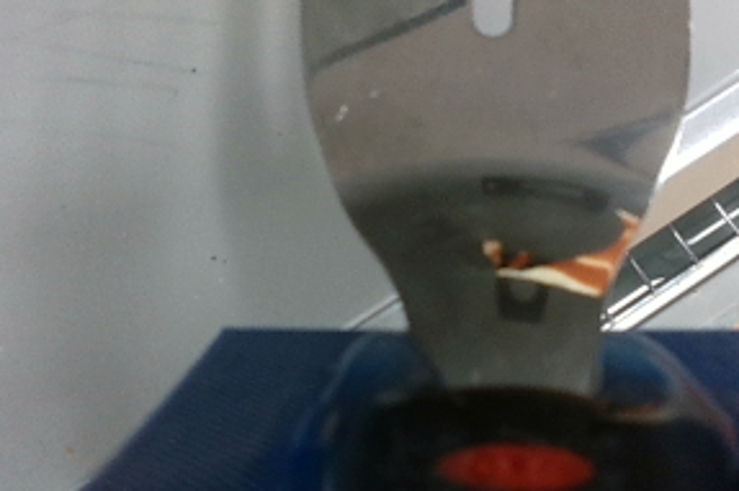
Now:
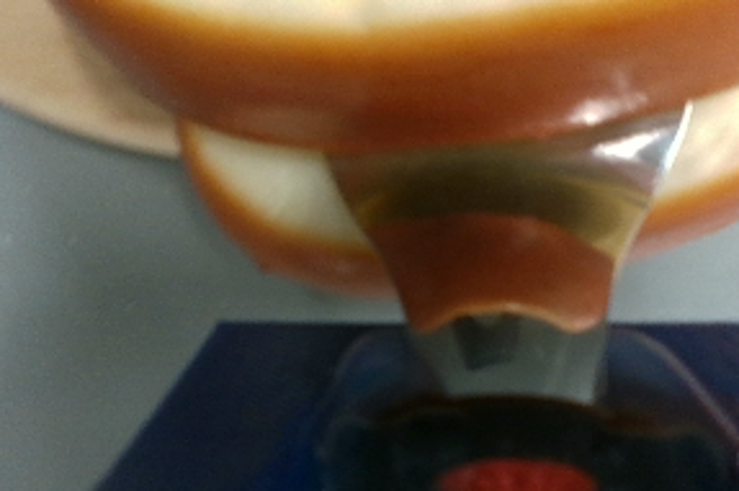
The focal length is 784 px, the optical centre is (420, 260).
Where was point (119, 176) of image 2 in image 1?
out of view
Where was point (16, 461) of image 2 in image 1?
out of view
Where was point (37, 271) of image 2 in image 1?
out of view
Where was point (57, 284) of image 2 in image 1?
out of view
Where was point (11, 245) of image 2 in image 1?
out of view
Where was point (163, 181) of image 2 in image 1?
out of view
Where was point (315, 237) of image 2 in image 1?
out of view
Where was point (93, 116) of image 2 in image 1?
out of view
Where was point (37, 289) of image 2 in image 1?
out of view
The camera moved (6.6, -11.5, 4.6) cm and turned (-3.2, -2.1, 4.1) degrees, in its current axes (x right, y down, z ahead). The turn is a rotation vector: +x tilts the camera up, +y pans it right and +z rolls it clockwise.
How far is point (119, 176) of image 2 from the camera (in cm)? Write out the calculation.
Match in image 1: out of view, so can't triangulate
Depth ≈ 12.3 cm
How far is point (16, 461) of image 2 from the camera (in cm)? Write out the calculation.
Match in image 1: out of view, so can't triangulate
Depth ≈ 11.7 cm
